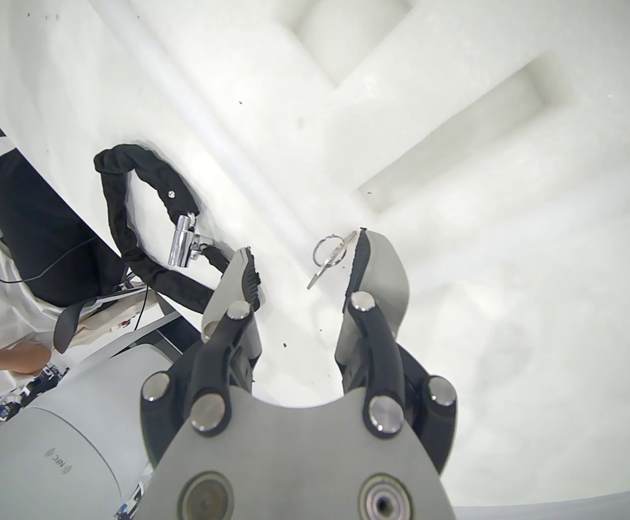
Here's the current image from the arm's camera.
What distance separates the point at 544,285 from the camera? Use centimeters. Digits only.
14.5
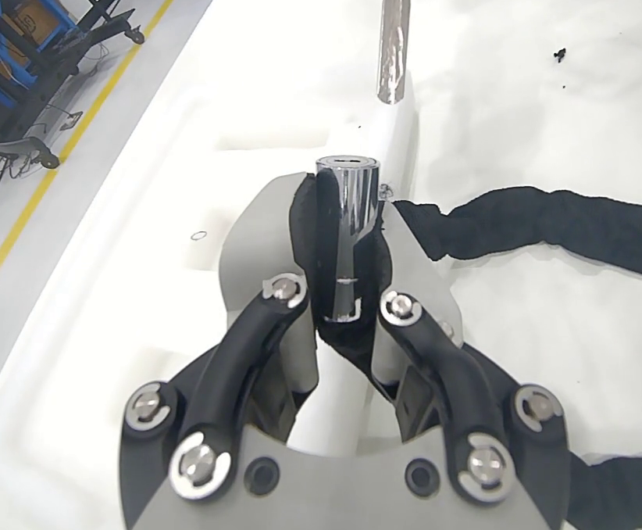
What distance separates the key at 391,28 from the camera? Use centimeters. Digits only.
9.1
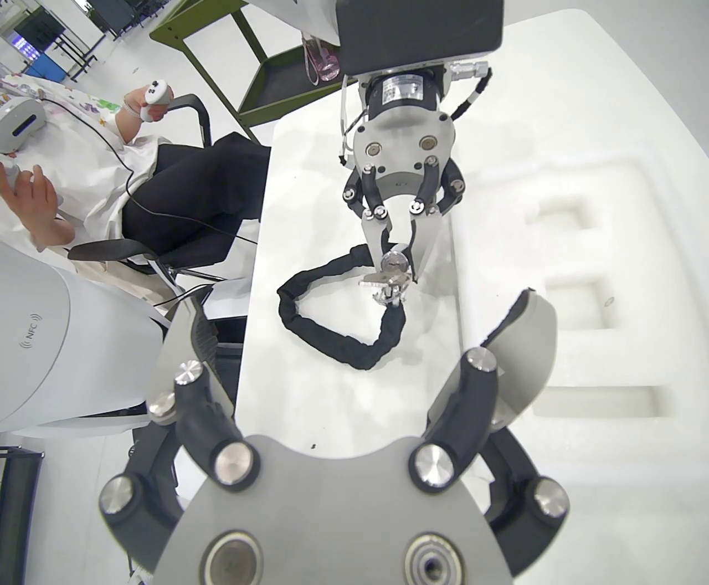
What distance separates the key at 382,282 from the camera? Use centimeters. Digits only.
17.9
